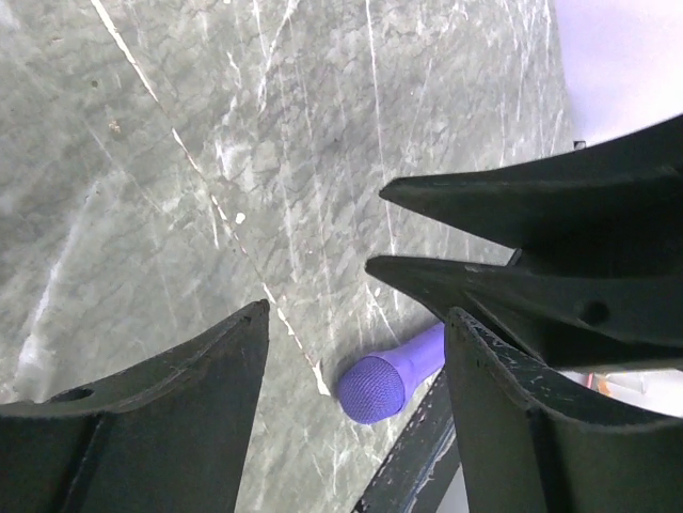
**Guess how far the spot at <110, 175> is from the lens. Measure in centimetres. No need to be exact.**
Approx. 23 centimetres.

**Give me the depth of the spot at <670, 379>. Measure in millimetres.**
Approx. 569 millimetres.

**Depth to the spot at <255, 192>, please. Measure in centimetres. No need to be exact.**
Approx. 29 centimetres.

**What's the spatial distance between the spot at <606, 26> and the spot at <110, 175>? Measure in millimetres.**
Approx. 681 millimetres.

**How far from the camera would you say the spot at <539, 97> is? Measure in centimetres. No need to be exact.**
Approx. 60 centimetres.

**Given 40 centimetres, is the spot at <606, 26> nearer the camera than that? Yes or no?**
No.

